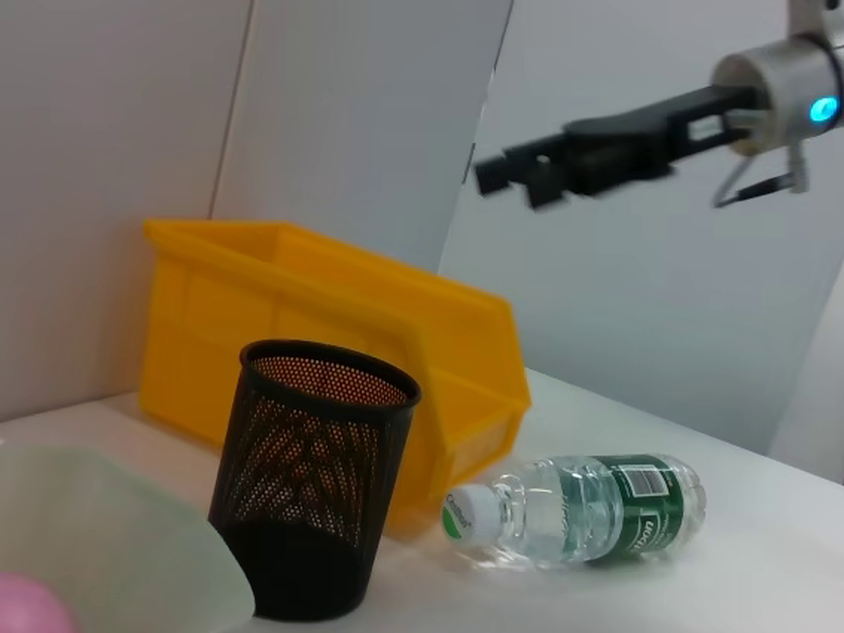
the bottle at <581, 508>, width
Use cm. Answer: Close to 5.7 cm.
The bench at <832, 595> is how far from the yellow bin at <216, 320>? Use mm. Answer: Roughly 422 mm in a straight line.
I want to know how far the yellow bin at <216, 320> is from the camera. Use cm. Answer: The camera is 52.2 cm from the yellow bin at <216, 320>.
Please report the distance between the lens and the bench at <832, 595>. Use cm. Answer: Roughly 58.8 cm from the viewpoint.
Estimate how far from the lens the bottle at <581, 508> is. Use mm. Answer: About 496 mm.
